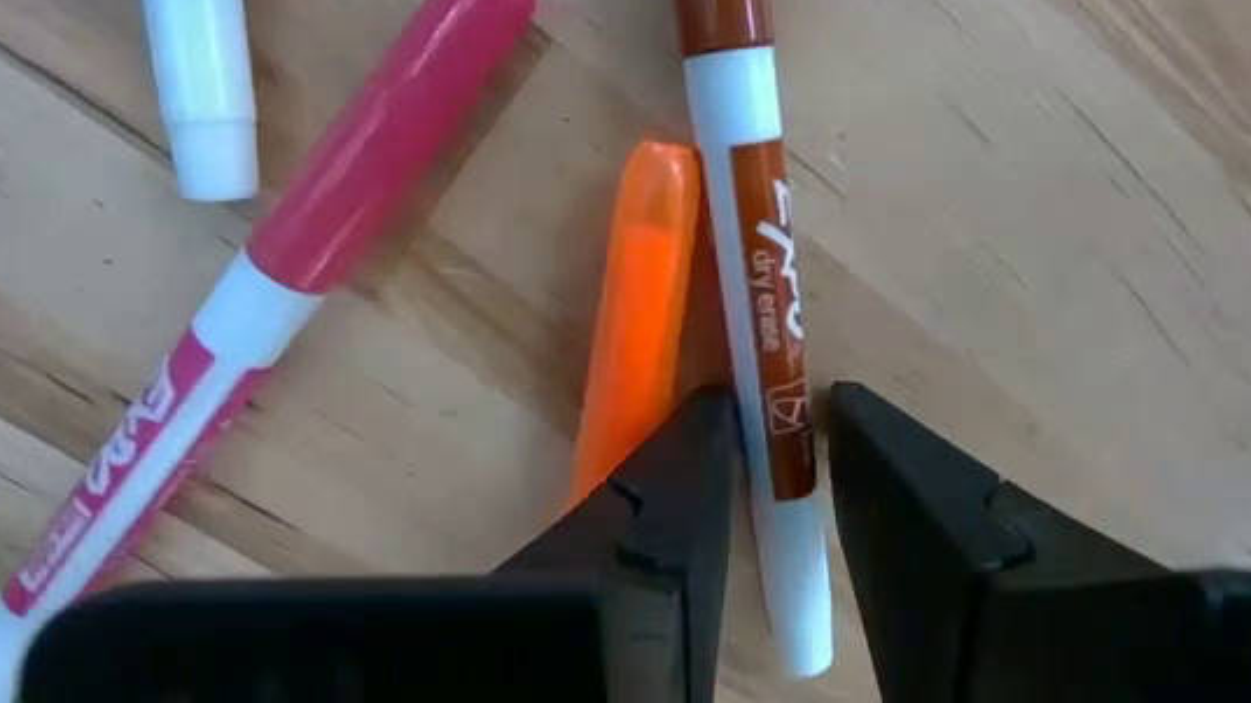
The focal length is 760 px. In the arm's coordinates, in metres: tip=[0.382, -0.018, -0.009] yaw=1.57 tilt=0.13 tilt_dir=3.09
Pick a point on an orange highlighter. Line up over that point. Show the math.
Orange highlighter: at (631, 307)
Spot straight below the gripper: (784, 412)
Gap right in the picture: about -0.020 m
Gap up in the picture: about 0.018 m
Picture right, in the arm's axes = (cos(yaw), sin(yaw)) = (cos(1.57), sin(1.57)) = (0.001, 1.000)
Picture up, in the arm's axes = (-sin(yaw), cos(yaw)) = (-1.000, 0.001)
Move = gap right * picture right + gap up * picture up = -0.020 * (0.001, 1.000) + 0.018 * (-1.000, 0.001) = (-0.018, -0.020) m
Goal = tip + move = (0.382, -0.018) + (-0.018, -0.020) = (0.364, -0.038) m
Length of the move = sqrt((-0.018)^2 + (-0.020)^2) = 0.027 m
Already lined up (within 0.02 m)? 0.027 >= 0.02, so no
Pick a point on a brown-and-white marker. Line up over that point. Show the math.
Brown-and-white marker: at (736, 120)
Spot straight below the gripper: (784, 412)
Gap right in the picture: about -0.007 m
Gap up in the picture: about 0.041 m
Picture right, in the arm's axes = (cos(yaw), sin(yaw)) = (cos(1.57), sin(1.57)) = (0.001, 1.000)
Picture up, in the arm's axes = (-sin(yaw), cos(yaw)) = (-1.000, 0.001)
Move = gap right * picture right + gap up * picture up = -0.007 * (0.001, 1.000) + 0.041 * (-1.000, 0.001) = (-0.041, -0.007) m
Goal = tip + move = (0.382, -0.018) + (-0.041, -0.007) = (0.341, -0.025) m
Length of the move = sqrt((-0.041)^2 + (-0.007)^2) = 0.042 m
Already lined up (within 0.02 m)? 0.042 >= 0.02, so no
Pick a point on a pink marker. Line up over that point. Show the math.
Pink marker: at (327, 239)
Spot straight below the gripper: (784, 412)
Gap right in the picture: about -0.058 m
Gap up in the picture: about 0.027 m
Picture right, in the arm's axes = (cos(yaw), sin(yaw)) = (cos(1.57), sin(1.57)) = (0.001, 1.000)
Picture up, in the arm's axes = (-sin(yaw), cos(yaw)) = (-1.000, 0.001)
Move = gap right * picture right + gap up * picture up = -0.058 * (0.001, 1.000) + 0.027 * (-1.000, 0.001) = (-0.027, -0.058) m
Goal = tip + move = (0.382, -0.018) + (-0.027, -0.058) = (0.355, -0.076) m
Length of the move = sqrt((-0.027)^2 + (-0.058)^2) = 0.064 m
Already lined up (within 0.02 m)? 0.064 >= 0.02, so no
